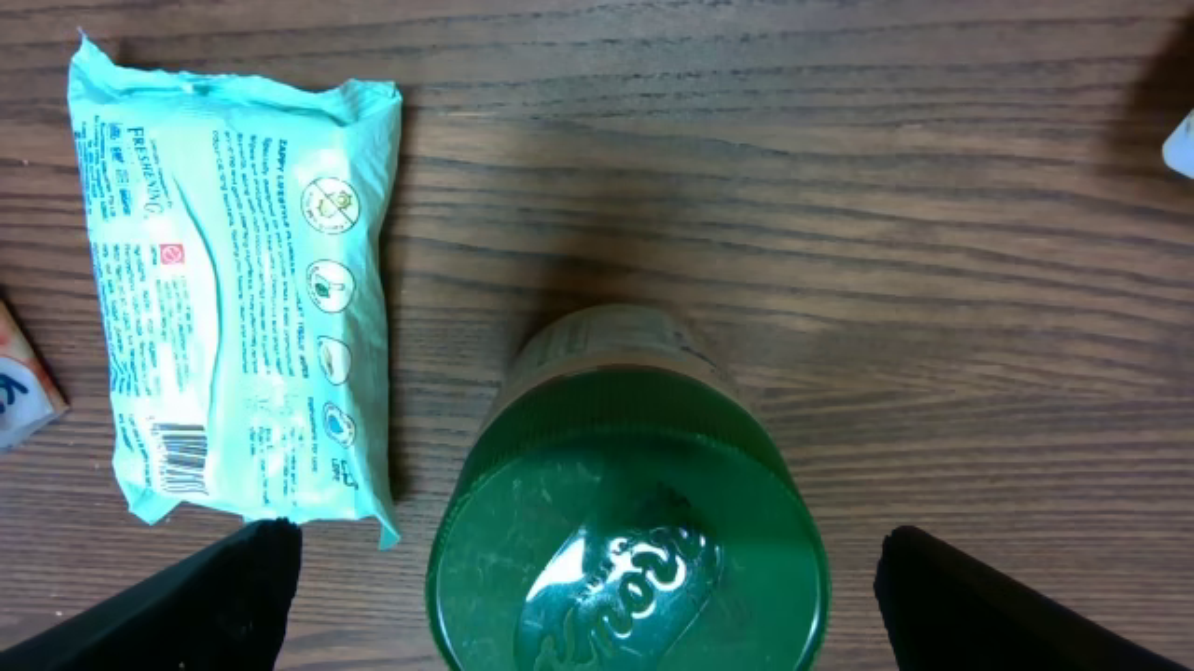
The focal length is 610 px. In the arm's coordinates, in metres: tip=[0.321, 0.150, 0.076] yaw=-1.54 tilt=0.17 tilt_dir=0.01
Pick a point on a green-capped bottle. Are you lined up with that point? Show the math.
Green-capped bottle: at (625, 504)
Spot straight below the gripper: (590, 554)
Error right in the picture ≈ 0.004 m
Error up in the picture ≈ 0.012 m
Picture right, in the arm's axes = (cos(yaw), sin(yaw)) = (cos(-1.54), sin(-1.54)) = (0.031, -1.000)
Picture up, in the arm's axes = (-sin(yaw), cos(yaw)) = (1.000, 0.031)
Move = error right × picture right + error up × picture up = 0.004 × (0.031, -1.000) + 0.012 × (1.000, 0.031) = (0.012, -0.004) m
Goal = tip + move = (0.321, 0.150) + (0.012, -0.004) = (0.333, 0.146) m
Distance to move = √(0.012² + (-0.004)²) = 0.013 m
Lined up (within 0.02 m)? 0.013 < 0.02, so yes
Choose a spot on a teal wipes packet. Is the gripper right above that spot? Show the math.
Teal wipes packet: at (243, 280)
Spot straight below the gripper: (590, 554)
Error right in the picture ≈ -0.086 m
Error up in the picture ≈ 0.033 m
Picture right, in the arm's axes = (cos(yaw), sin(yaw)) = (cos(-1.54), sin(-1.54)) = (0.031, -1.000)
Picture up, in the arm's axes = (-sin(yaw), cos(yaw)) = (1.000, 0.031)
Move = error right × picture right + error up × picture up = -0.086 × (0.031, -1.000) + 0.033 × (1.000, 0.031) = (0.030, 0.087) m
Goal = tip + move = (0.321, 0.150) + (0.030, 0.087) = (0.351, 0.237) m
Distance to move = √(0.030² + 0.087²) = 0.092 m
Lined up (within 0.02 m)? 0.092 ≥ 0.02, so no
